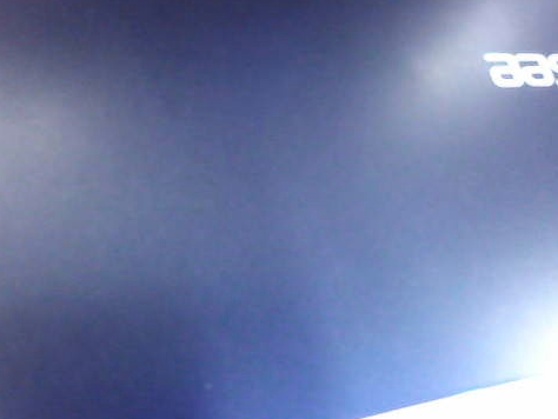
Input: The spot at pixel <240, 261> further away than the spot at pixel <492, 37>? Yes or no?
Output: No
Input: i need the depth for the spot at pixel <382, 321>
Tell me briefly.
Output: Estimated at 0.104 metres.
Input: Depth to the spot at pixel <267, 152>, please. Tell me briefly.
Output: About 0.113 metres from the camera.
